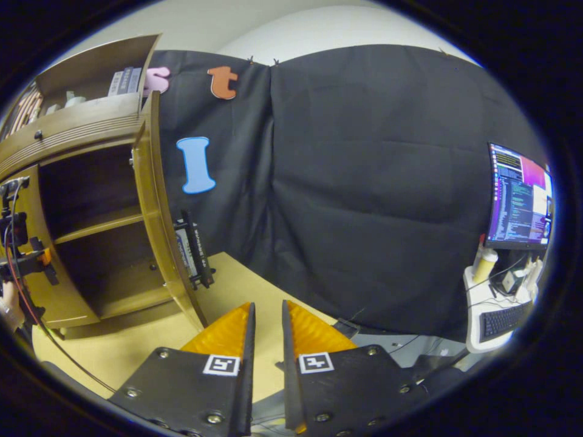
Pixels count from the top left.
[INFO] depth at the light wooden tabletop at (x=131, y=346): 297 mm.
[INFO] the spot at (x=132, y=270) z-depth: 561 mm.
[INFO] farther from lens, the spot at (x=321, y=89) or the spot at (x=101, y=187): The spot at (x=321, y=89).
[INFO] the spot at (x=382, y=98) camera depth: 600 mm.
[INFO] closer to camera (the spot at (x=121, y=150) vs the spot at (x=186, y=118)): The spot at (x=121, y=150).
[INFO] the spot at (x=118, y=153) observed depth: 390 mm.
